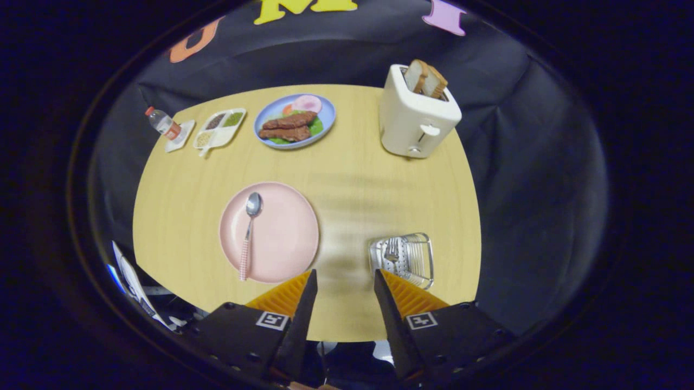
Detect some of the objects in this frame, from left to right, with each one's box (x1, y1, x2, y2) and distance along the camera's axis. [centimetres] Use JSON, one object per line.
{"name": "white divided tray", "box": [193, 108, 246, 149], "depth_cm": 34.2}
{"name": "pink plate", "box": [220, 182, 319, 283], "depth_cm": 30.1}
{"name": "silver spoon", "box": [239, 192, 262, 281], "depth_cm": 30.6}
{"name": "blue plate", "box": [254, 94, 336, 150], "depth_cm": 38.9}
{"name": "brown cooked meat", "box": [259, 126, 311, 142], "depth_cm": 34.1}
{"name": "brown cooked meat", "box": [262, 111, 317, 129], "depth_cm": 34.6}
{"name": "white toaster", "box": [379, 64, 461, 158], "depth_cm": 26.6}
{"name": "bread slice", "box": [422, 65, 448, 99], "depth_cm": 24.5}

